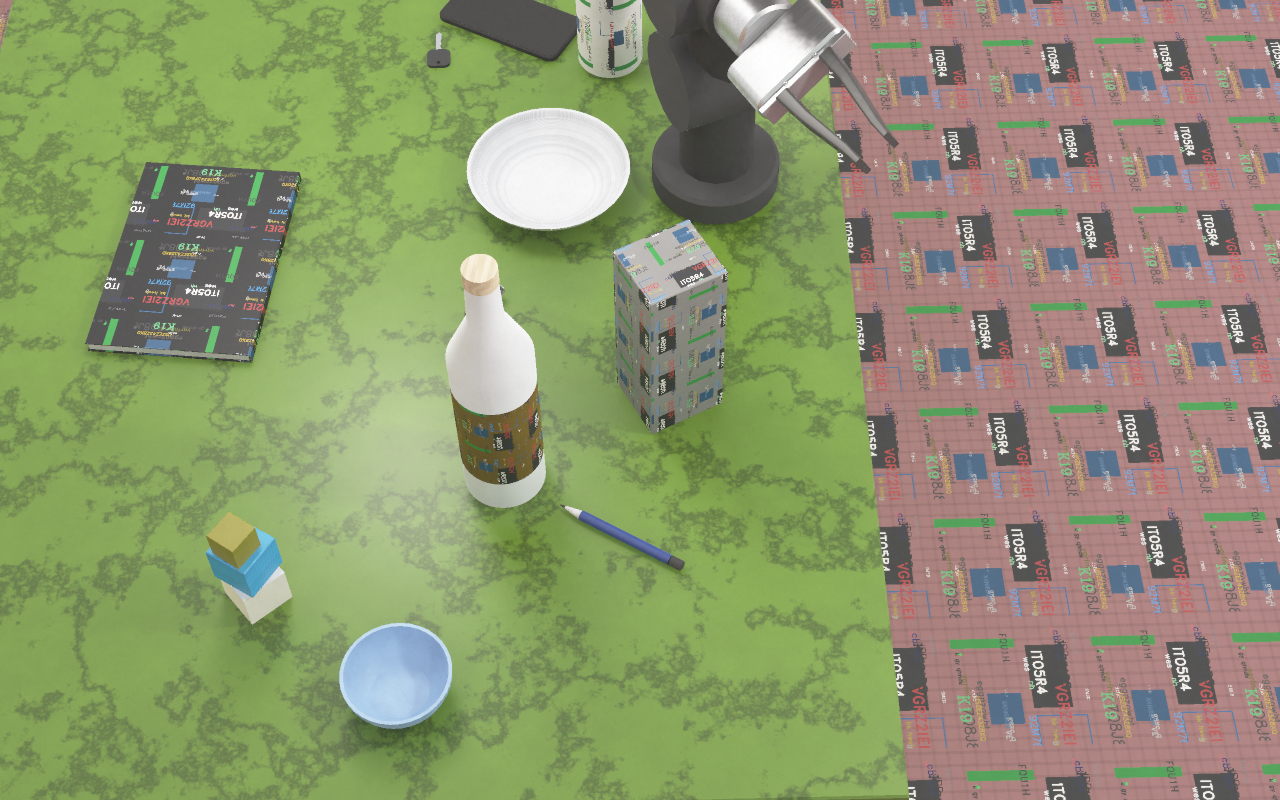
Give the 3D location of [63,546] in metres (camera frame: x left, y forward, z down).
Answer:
(0.525, 1.681, 0.133)

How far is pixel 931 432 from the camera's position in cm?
273.5

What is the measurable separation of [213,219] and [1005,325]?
1387 millimetres

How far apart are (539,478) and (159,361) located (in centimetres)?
40.6

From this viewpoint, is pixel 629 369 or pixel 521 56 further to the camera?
pixel 521 56

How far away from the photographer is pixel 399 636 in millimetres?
1598

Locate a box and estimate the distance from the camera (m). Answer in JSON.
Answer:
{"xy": [670, 325], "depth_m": 1.623}

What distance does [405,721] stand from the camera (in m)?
1.537

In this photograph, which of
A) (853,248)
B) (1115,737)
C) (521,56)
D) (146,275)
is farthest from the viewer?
(853,248)

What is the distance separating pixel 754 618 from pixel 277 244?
631 mm

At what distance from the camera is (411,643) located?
5.250 feet

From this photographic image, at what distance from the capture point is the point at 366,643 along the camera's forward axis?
5.213ft

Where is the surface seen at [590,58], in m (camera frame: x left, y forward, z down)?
(0.053, 1.996, -0.369)

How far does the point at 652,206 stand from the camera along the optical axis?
1.911m

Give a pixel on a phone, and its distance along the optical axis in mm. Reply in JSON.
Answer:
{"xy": [515, 24], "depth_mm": 2057}

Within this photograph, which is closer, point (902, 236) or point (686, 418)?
point (686, 418)

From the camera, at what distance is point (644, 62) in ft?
6.667

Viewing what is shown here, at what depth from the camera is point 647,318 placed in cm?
160.9

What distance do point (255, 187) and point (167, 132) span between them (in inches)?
5.55
